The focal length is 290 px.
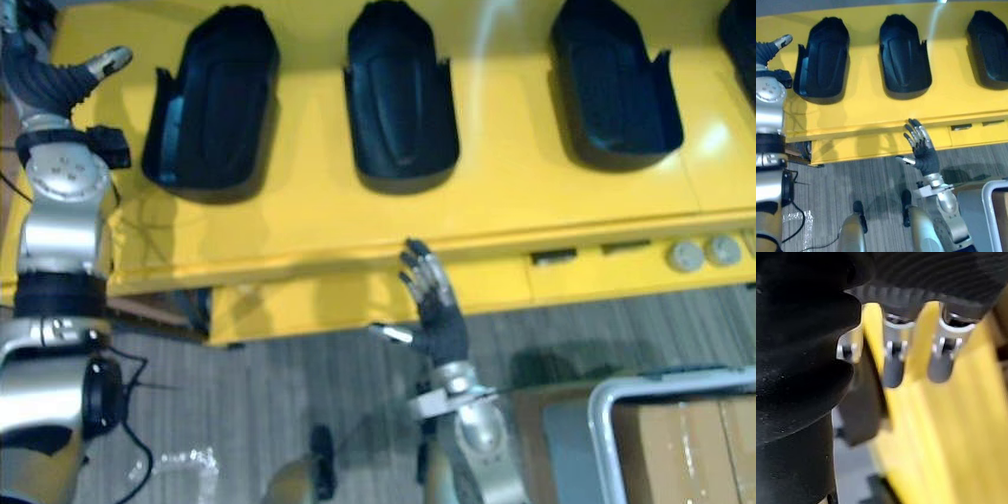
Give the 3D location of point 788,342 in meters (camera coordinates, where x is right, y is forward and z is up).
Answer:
(-0.018, 0.057, 0.007)

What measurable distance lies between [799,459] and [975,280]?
0.238 feet

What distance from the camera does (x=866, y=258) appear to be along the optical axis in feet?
0.224

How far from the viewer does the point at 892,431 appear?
240 mm

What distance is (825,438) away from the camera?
8.0 cm

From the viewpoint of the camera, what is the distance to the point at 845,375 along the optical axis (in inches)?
2.98

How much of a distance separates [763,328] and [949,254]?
0.054 metres

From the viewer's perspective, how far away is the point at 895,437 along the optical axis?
0.236m

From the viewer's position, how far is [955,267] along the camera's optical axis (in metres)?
0.087

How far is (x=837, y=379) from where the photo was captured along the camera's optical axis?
0.072m

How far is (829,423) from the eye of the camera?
3.22 inches

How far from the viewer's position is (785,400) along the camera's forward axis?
6.1 centimetres

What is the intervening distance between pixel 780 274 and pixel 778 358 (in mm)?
15

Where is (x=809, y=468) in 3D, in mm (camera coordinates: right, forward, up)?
(-20, 77, -25)

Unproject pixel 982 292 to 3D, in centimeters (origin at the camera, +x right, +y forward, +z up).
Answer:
(3.1, 10.0, 2.6)
